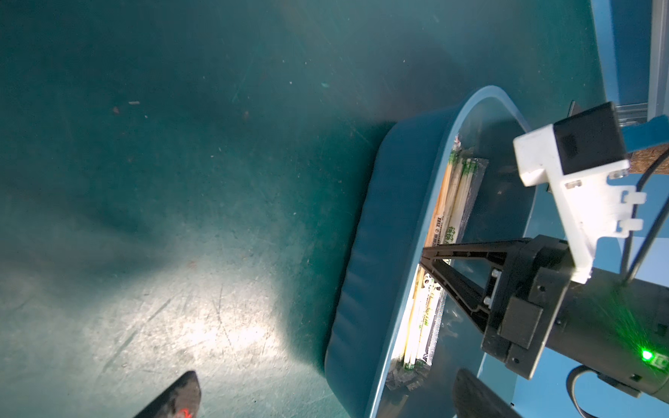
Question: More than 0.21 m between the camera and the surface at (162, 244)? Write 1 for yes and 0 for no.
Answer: 0

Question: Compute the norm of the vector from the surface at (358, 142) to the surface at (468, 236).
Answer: 0.166 m.

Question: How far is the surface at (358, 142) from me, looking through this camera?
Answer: 0.181 m.

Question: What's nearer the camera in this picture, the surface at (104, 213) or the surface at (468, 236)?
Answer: The surface at (104, 213).

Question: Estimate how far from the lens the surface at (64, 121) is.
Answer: 0.095 m.

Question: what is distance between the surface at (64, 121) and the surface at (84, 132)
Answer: 0.006 m.

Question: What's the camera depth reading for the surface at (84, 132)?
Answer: 0.098 m.

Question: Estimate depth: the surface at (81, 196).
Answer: 0.101 m.

